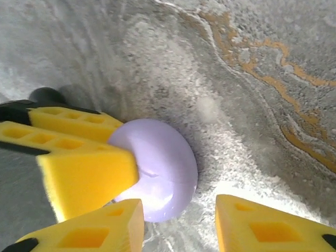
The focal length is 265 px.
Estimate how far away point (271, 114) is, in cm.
9.6
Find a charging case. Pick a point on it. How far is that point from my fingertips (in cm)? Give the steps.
Where the fingertips would meet: pixel (179, 208), depth ≈ 9.4 cm
Charging case: pixel (162, 165), depth ≈ 11.6 cm
Forward = object depth - fingertip depth = 11.6 - 9.4 = 2.2 cm
Right of the fingertips ≈ -0.7 cm
Down from the fingertips ≈ -1.1 cm
Total distance = √(forward² + right² + down²) = √(2.2² + (-0.7)² + (-1.1)²) = 2.6 cm
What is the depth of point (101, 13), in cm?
15.6
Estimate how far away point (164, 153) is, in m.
0.12
